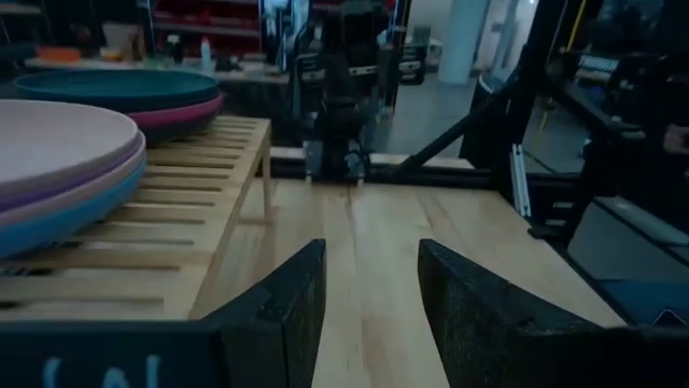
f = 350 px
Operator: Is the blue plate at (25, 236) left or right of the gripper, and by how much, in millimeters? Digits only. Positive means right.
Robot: -179
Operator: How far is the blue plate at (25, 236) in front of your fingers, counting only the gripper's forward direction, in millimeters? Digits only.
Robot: 66
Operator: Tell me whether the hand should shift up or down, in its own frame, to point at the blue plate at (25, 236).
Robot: down
